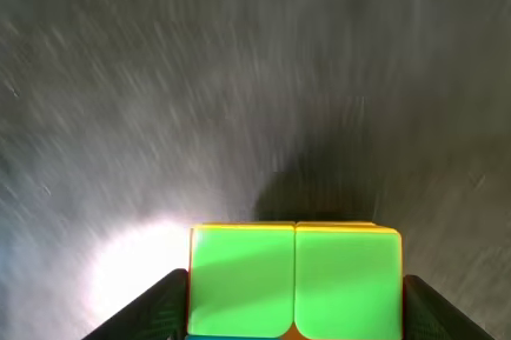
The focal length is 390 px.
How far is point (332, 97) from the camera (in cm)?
16.5
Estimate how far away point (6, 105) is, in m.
0.167
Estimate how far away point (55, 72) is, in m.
0.167
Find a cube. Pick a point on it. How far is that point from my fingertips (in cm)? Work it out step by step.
Where the fingertips would meet: at (295, 279), depth ~ 9.9 cm
Cube: at (243, 252), depth ~ 8.6 cm
Forward = object depth - fingertip depth = 8.6 - 9.9 = -1.3 cm
Right of the fingertips ~ -1.2 cm
Down from the fingertips ~ -1.0 cm
Distance = sqrt(forward**2 + right**2 + down**2) = sqrt((-1.3)**2 + (-1.2)**2 + (-1.0)**2) = 2.0 cm
